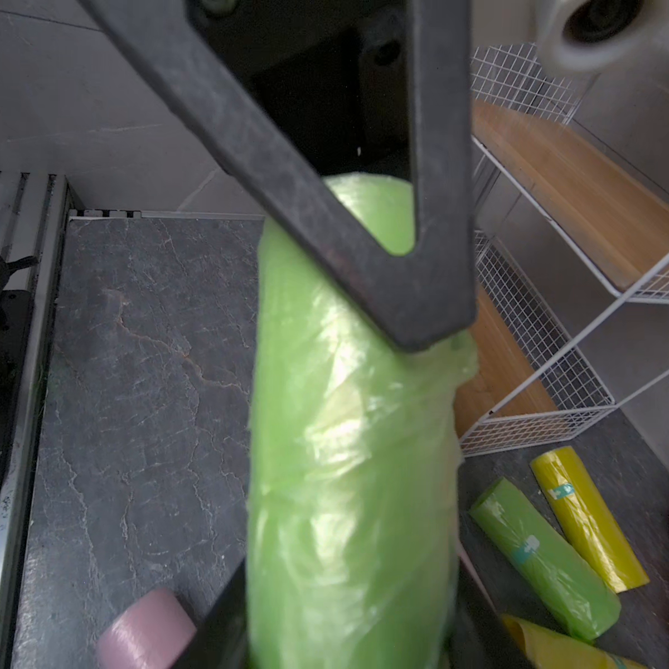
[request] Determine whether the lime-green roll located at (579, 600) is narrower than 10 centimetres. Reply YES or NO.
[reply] YES
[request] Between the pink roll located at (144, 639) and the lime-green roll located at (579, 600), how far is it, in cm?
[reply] 34.1 centimetres
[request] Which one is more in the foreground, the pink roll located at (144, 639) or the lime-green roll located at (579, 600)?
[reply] the pink roll
